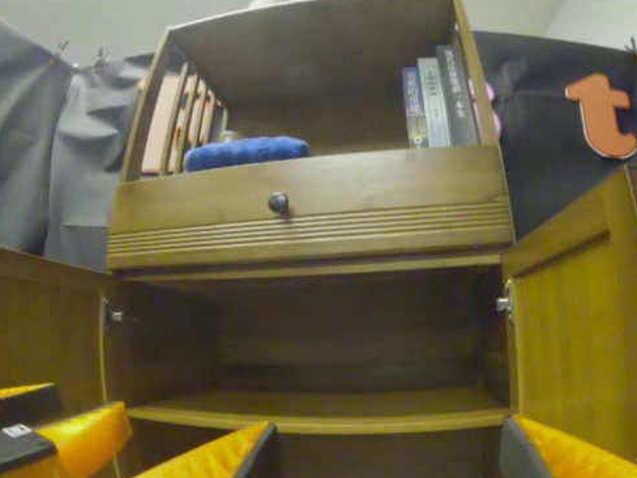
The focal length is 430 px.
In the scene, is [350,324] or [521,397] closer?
[521,397]

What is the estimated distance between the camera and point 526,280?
39.0 centimetres

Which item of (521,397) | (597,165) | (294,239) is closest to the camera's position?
(521,397)

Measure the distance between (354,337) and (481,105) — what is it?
0.531 meters

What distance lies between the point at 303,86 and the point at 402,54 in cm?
25.8

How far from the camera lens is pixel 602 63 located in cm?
91.4

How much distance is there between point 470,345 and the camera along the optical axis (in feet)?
2.425

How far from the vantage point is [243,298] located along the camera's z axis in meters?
0.836

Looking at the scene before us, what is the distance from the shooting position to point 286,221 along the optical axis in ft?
1.697

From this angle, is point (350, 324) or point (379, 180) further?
point (350, 324)

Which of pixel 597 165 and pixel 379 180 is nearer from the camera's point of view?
pixel 379 180

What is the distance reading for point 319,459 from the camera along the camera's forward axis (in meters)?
0.756

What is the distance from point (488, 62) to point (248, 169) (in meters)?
0.832

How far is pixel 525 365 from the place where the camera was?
39.5 cm

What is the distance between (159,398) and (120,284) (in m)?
0.219

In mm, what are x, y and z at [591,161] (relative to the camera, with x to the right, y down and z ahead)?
(663, -227, 852)

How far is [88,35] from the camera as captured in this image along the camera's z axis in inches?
82.92

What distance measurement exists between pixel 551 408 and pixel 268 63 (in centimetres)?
90.0

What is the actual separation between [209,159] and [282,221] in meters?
0.171

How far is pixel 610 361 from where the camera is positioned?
0.212 meters

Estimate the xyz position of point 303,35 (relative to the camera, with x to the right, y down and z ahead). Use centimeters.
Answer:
(-4.8, -47.6, 77.9)

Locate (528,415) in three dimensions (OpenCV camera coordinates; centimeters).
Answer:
(22.1, 22.2, 37.6)

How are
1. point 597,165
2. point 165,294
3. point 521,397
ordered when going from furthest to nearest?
point 597,165
point 165,294
point 521,397
